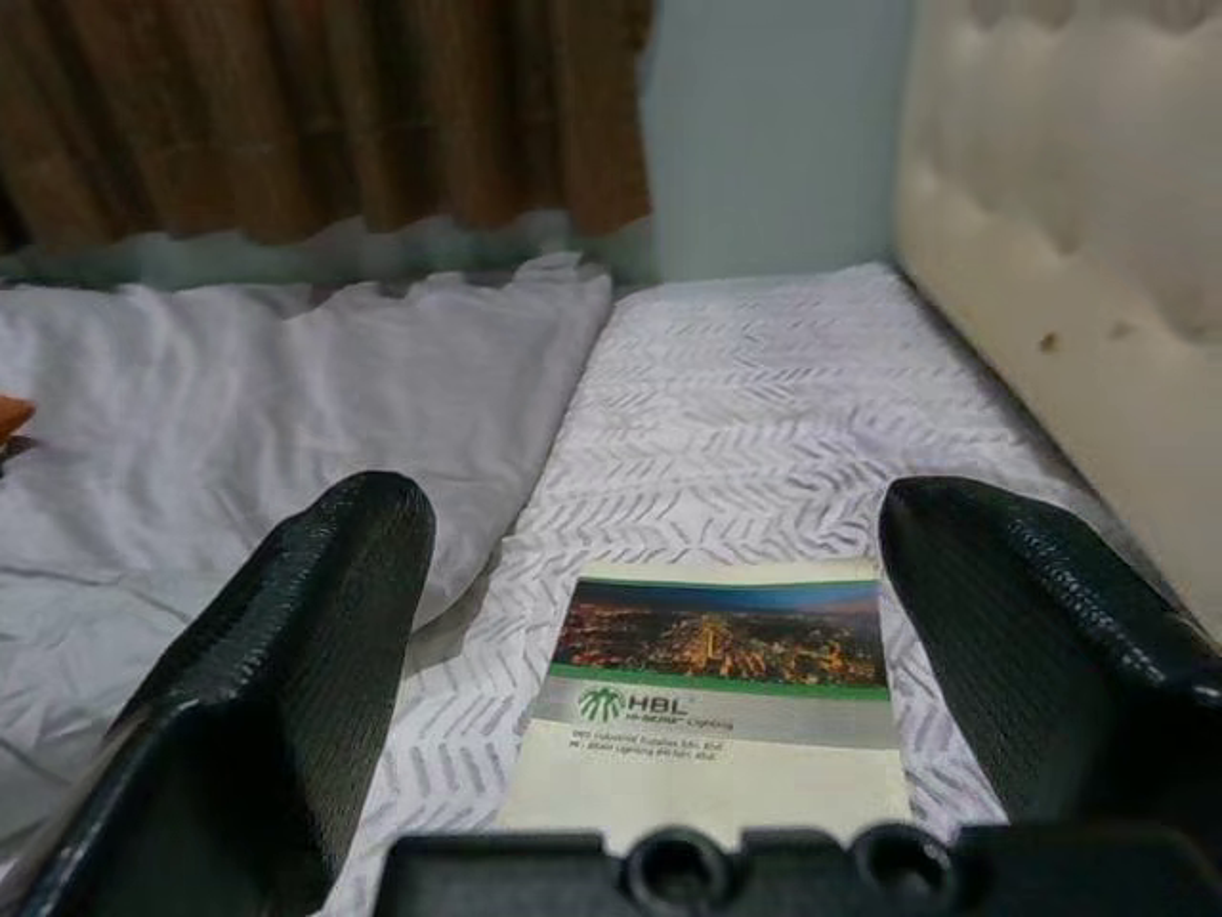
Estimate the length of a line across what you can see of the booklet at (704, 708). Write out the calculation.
Physical size ≈ 20.4 cm
Opposite edges: (531, 711), (890, 705)
Size in pixels = √((890 − 531)² + (711 − 705)²) = 359 px
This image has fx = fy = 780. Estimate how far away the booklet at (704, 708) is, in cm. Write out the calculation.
Distance from the camera = focal length × physical size / size in pixels = 780 × 20.4 / 359 = 44.3 cm
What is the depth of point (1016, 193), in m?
0.647
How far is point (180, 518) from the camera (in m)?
0.648
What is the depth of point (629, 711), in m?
0.448
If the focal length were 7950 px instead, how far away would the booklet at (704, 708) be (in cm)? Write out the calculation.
Distance from the camera = focal length × physical size / size in pixels = 7950 × 20.4 / 359 = 451.8 cm
